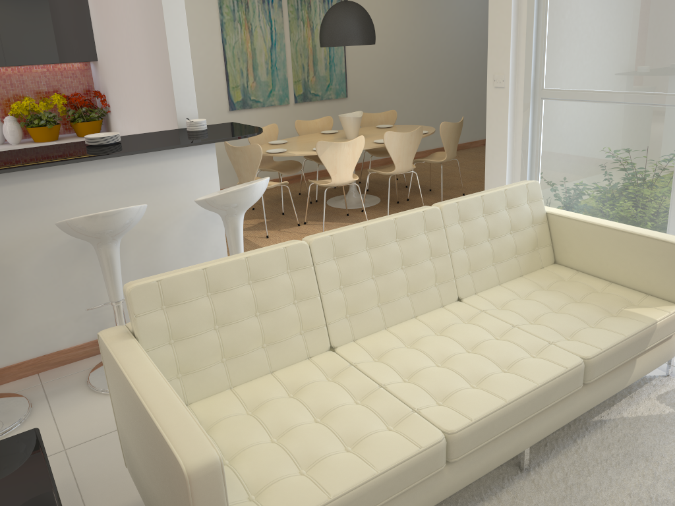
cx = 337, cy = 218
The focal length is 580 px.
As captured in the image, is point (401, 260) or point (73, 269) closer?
point (401, 260)

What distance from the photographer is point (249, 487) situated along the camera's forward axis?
1.82 m

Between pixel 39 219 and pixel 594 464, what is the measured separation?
3.01 meters

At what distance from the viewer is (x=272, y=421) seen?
2115 mm

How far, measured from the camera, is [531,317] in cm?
280

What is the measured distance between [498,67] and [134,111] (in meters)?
3.21

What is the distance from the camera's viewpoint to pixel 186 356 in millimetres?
2233

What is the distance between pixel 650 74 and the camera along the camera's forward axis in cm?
423

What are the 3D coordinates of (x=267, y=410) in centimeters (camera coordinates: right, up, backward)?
(-26, -72, -218)

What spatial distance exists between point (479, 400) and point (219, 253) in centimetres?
220

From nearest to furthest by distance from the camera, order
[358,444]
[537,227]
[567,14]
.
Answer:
[358,444] < [537,227] < [567,14]

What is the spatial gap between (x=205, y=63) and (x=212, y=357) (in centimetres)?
511

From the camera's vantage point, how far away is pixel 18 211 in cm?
315

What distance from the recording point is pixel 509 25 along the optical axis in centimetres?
497

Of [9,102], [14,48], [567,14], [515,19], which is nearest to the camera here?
[567,14]

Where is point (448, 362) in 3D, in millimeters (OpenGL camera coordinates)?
(467, -604, -2456)

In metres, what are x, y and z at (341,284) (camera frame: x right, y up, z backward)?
(0.02, -0.30, -2.63)

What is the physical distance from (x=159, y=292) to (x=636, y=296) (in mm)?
2310

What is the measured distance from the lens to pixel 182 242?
12.2 feet

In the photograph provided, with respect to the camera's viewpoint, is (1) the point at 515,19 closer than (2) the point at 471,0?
Yes

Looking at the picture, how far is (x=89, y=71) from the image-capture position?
6057mm

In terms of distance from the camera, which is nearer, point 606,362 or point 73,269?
point 606,362

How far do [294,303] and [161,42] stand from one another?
2.49 meters
